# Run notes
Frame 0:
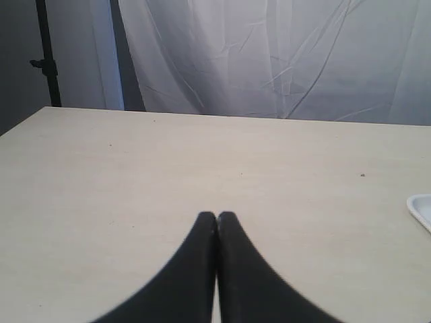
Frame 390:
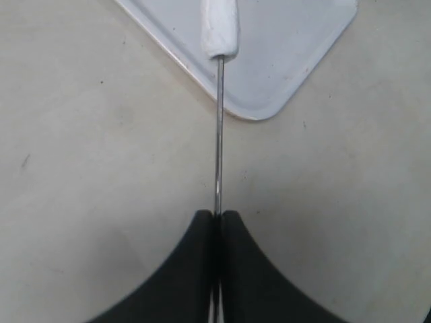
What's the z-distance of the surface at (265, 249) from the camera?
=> 7.8 inches
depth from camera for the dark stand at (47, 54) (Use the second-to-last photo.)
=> 28.6 inches
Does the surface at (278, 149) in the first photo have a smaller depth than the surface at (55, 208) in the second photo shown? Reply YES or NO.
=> NO
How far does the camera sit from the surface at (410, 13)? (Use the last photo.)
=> 13.6 inches
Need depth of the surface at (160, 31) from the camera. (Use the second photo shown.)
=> 7.9 inches
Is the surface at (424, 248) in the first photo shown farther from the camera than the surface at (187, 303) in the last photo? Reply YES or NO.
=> YES
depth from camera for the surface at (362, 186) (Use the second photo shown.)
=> 9.7 inches
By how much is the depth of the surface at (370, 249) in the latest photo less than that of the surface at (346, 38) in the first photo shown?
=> 19.7 inches
